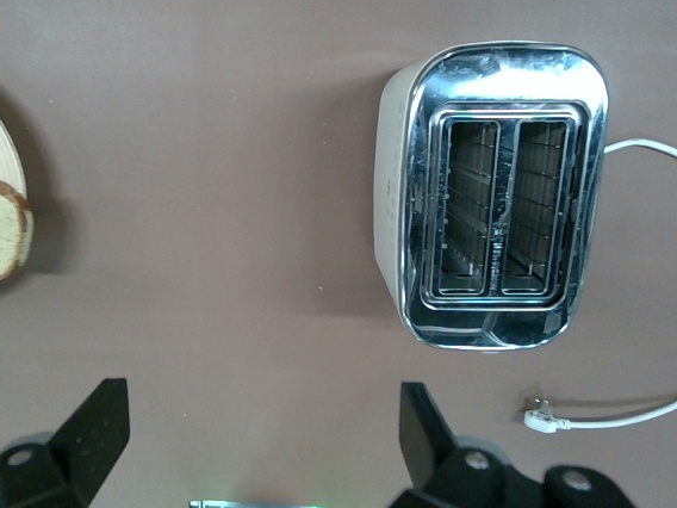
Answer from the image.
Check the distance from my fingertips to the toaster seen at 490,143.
~11.1 in
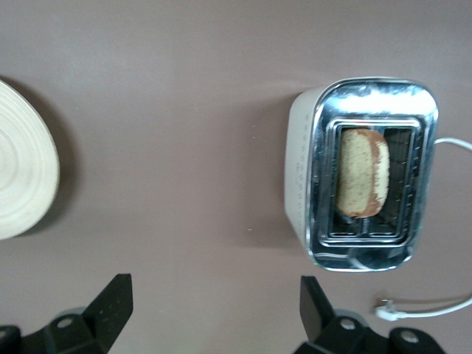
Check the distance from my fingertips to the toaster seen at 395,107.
~11.6 in
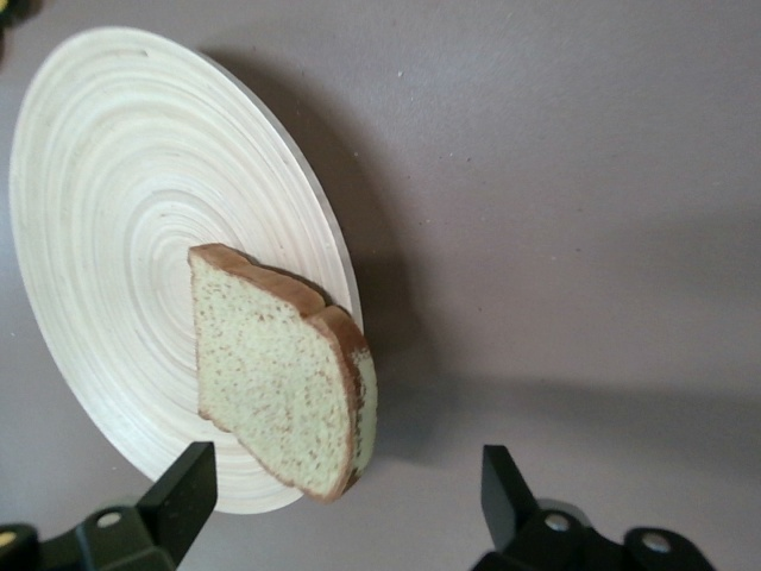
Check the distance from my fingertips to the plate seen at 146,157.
~9.3 in
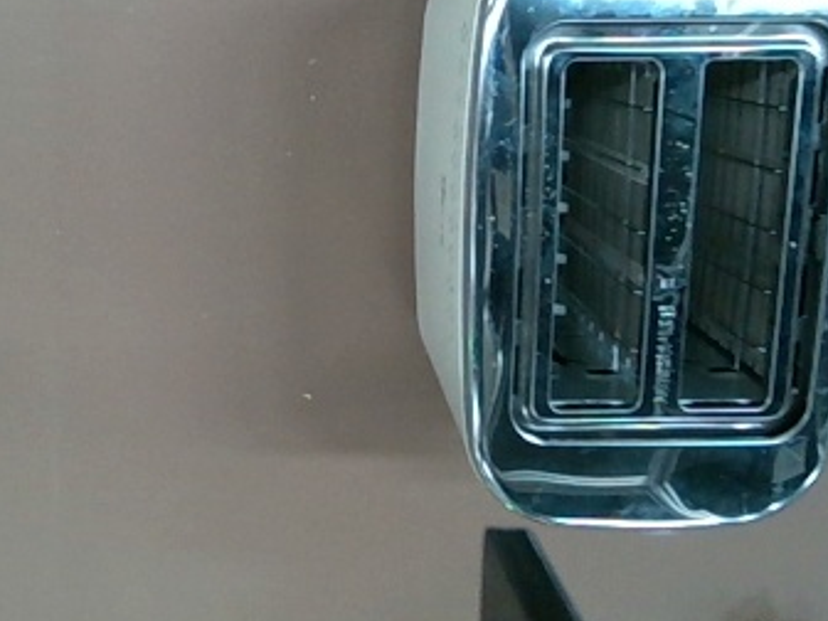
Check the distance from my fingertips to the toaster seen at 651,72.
~10.9 in
